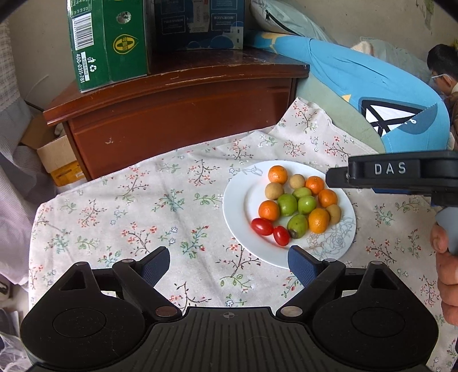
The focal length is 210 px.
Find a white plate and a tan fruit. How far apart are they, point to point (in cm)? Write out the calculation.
White plate: at (244, 194), depth ≈ 32.3 cm
Tan fruit: at (274, 190), depth ≈ 30.7 cm
Difference across the image ≈ 4.4 cm
Depth difference = 32.3 − 30.7 = 1.6 cm
Distance = √(difference across the image² + depth difference²) = √(4.4² + 1.6²) = 4.7 cm
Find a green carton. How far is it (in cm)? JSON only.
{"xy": [110, 51], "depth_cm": 21.3}
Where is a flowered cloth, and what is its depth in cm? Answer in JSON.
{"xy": [166, 200], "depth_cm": 32.0}
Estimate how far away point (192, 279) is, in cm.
23.9
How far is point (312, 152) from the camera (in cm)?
41.8
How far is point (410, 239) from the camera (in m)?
0.266
